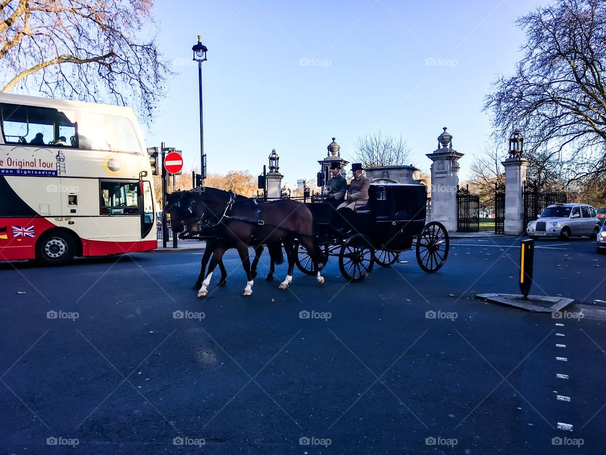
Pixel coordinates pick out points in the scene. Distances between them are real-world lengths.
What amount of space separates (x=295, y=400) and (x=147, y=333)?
2520mm

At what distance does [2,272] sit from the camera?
1034 centimetres

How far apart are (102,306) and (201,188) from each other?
2432 millimetres

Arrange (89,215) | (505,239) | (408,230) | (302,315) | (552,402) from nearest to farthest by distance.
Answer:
(552,402) → (302,315) → (408,230) → (89,215) → (505,239)

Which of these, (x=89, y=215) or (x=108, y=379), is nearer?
(x=108, y=379)

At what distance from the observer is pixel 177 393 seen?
11.6 ft

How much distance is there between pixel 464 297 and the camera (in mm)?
7336

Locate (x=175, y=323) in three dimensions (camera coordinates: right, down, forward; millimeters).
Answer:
(-1661, 1243, 5602)

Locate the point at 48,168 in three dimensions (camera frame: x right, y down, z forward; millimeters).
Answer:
(-6653, -1545, 11289)

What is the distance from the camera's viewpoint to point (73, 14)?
1873 cm

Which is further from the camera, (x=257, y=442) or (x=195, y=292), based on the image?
(x=195, y=292)

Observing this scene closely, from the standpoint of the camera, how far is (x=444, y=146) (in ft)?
88.1

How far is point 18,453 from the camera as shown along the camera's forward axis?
8.71 ft

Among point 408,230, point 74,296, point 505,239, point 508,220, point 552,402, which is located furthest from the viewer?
point 508,220

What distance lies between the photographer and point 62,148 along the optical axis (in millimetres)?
11445

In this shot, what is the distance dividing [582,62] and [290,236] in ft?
81.5

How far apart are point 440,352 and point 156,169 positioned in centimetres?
1137

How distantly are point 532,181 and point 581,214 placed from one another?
35.9 feet

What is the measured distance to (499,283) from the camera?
8.80m

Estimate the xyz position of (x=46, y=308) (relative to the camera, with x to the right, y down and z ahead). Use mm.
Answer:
(-3832, 1202, 6438)

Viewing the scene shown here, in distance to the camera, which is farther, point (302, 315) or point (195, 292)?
point (195, 292)

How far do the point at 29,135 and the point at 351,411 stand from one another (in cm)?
1143

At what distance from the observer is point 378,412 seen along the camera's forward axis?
3197 millimetres
